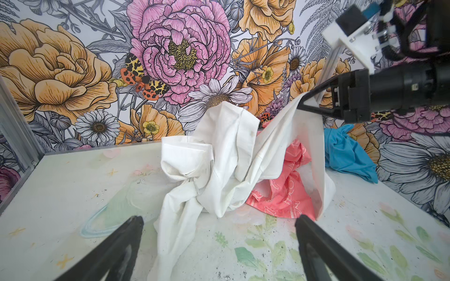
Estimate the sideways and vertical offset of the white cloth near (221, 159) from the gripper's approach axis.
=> 0.6 cm to the right / 9.9 cm down
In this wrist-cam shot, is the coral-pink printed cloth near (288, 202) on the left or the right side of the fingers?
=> Right
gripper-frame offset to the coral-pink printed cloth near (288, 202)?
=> 19.7 cm to the right / 26.8 cm down / 25.5 cm forward
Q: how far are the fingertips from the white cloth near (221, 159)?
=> 23.2 cm
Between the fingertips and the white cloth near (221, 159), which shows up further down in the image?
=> The fingertips
